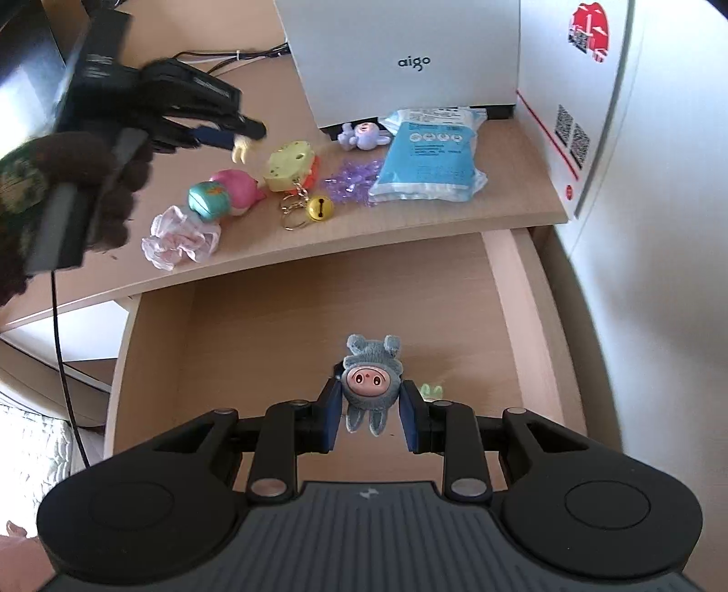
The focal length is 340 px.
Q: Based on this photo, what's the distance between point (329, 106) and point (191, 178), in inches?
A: roughly 7.3 inches
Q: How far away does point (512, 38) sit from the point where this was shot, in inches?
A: roughly 8.3 inches
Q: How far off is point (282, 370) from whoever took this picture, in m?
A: roughly 0.338 metres
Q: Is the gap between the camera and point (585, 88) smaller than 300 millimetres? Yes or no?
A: yes
